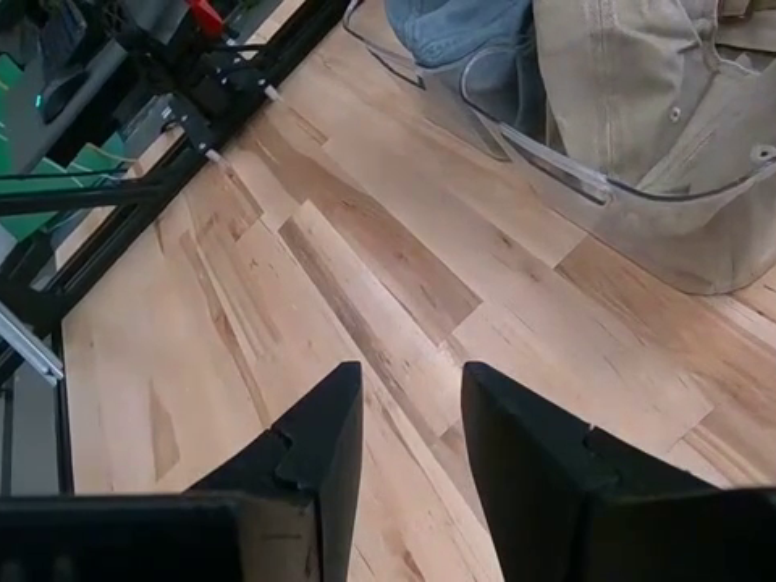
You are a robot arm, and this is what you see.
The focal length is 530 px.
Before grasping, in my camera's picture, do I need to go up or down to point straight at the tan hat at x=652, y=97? It's up.
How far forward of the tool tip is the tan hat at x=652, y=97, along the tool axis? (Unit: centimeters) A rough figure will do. 21 cm from the fingertips.
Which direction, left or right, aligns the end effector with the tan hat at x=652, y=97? Should be right.
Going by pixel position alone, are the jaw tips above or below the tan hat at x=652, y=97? In the image, the jaw tips are below the tan hat at x=652, y=97.
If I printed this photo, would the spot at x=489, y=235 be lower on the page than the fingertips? No.
